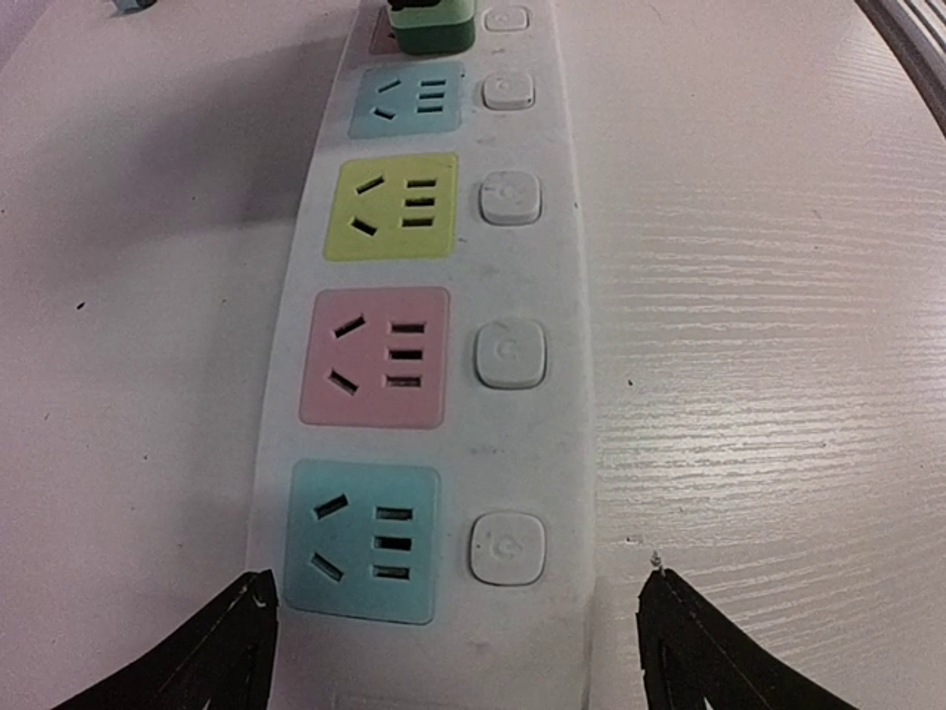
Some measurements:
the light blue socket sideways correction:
left 2 cm
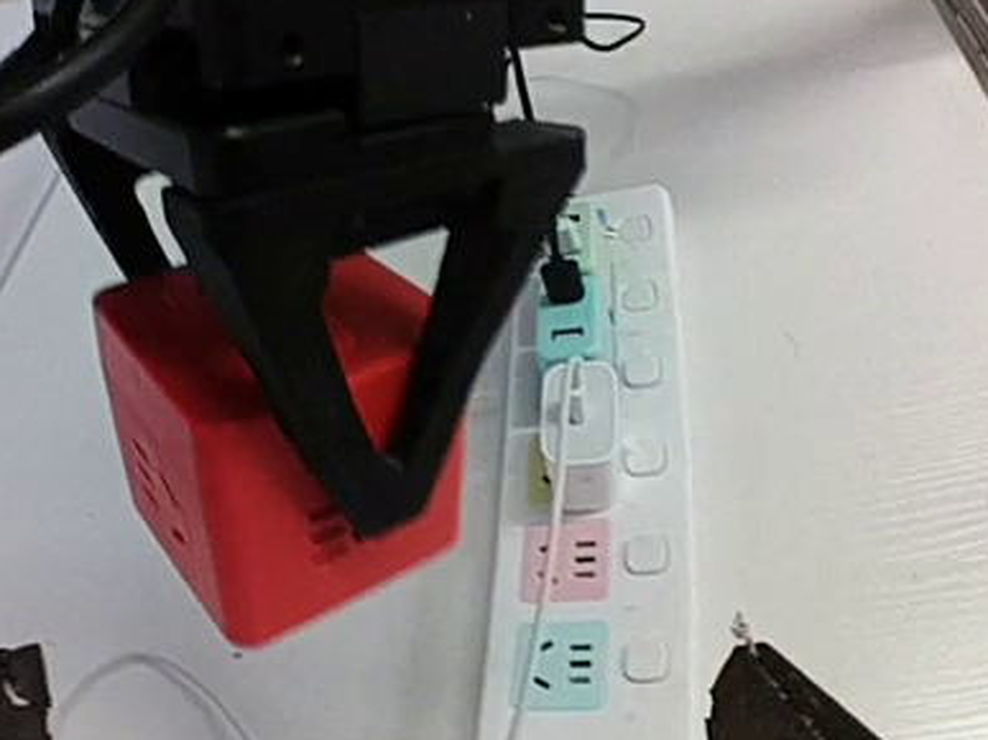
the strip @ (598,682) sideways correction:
right 8 cm
